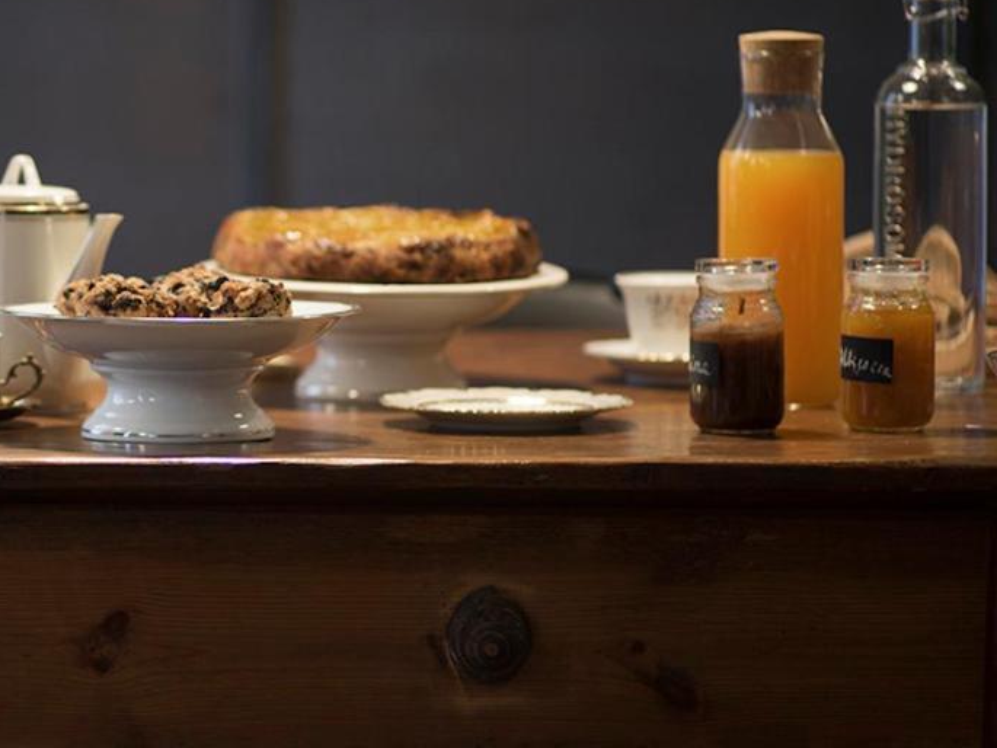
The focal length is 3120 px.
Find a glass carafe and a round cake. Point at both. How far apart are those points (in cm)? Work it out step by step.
Glass carafe: pixel (788, 203), depth ≈ 220.6 cm
Round cake: pixel (376, 246), depth ≈ 232.0 cm
Difference in the image plane ≈ 28.2 cm
Depth difference = 232.0 − 220.6 = 11.4 cm
Total distance = √(difference in the image plane² + depth difference²) = √(28.2² + 11.4²) = 30.4 cm
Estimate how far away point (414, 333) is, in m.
2.35
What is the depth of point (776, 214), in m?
2.21
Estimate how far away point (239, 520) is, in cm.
196.9
